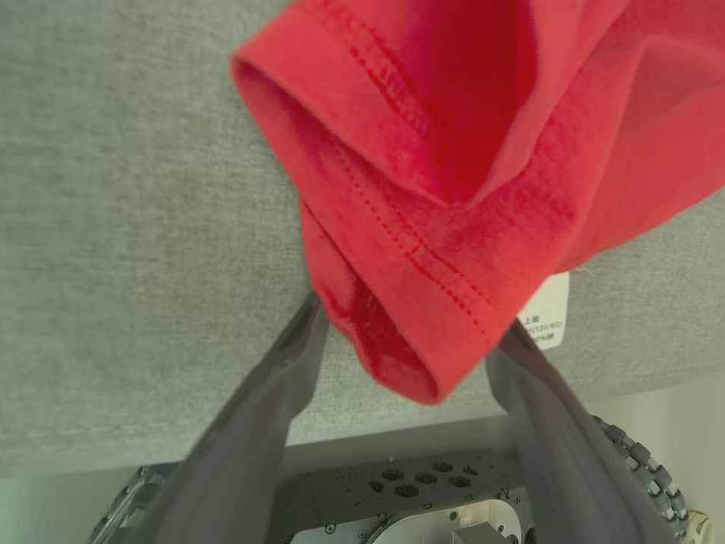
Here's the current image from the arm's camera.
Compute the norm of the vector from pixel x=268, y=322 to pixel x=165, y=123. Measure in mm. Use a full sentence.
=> The direct distance between pixel x=268, y=322 and pixel x=165, y=123 works out to 47 mm.
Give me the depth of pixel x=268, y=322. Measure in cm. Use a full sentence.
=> The distance from the camera to pixel x=268, y=322 is 9.2 cm.
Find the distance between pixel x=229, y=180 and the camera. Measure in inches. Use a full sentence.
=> The range from the camera to pixel x=229, y=180 is 3.0 in.
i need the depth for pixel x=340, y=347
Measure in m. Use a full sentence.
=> The z-distance from the camera to pixel x=340, y=347 is 0.101 m.
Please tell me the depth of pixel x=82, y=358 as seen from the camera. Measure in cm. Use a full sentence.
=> In camera coordinates, pixel x=82, y=358 has a depth of 8.0 cm.
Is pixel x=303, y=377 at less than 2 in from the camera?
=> no
